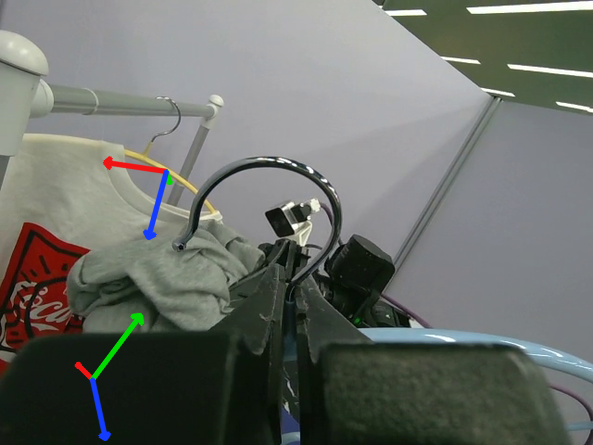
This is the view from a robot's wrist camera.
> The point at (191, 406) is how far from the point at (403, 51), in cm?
108
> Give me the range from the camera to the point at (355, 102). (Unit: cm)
96
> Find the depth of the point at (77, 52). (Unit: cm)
67
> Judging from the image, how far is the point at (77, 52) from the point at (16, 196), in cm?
41
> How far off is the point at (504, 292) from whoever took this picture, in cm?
99
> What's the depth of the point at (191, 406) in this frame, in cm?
3
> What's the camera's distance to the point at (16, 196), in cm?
40
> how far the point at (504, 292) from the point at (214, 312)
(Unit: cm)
93
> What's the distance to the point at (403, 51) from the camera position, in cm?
96
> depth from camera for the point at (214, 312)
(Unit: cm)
33
